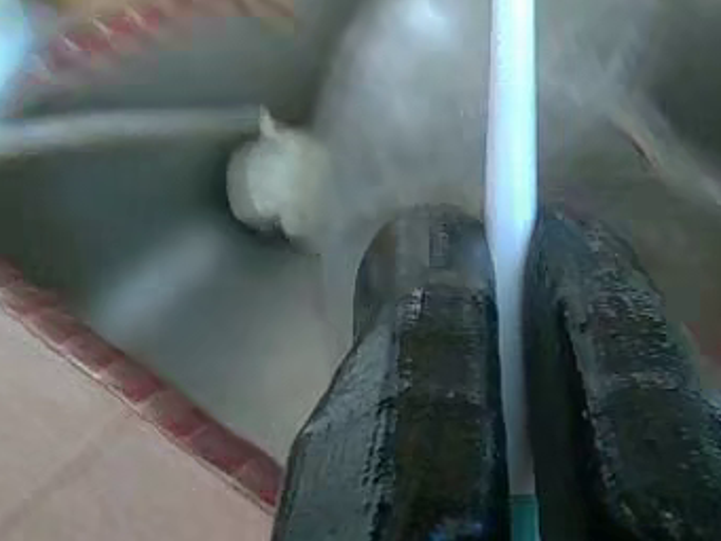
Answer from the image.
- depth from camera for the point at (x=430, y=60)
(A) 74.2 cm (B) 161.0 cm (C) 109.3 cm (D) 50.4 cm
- (D)
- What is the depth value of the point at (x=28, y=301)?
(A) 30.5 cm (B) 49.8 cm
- (A)
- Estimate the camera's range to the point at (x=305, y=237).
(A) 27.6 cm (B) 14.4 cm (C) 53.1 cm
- (C)
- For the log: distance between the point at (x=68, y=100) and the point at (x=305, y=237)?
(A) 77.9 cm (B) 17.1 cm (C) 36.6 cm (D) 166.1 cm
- (B)
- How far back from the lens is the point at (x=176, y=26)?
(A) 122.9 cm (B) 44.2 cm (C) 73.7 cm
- (B)
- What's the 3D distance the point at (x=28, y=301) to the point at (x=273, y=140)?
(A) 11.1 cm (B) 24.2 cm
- (B)
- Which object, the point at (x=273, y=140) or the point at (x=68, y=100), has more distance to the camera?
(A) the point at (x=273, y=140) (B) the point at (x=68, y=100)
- (A)
